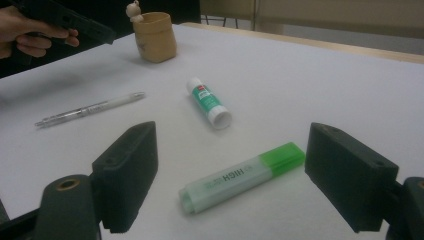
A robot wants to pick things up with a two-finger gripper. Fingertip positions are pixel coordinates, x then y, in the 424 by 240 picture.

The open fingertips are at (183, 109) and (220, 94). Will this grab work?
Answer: Yes

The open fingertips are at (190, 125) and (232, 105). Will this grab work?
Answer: Yes

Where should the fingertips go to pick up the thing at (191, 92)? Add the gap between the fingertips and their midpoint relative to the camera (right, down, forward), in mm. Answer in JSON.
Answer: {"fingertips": [[183, 116], [225, 96]], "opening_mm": 69, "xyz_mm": [-8, -19, 293]}

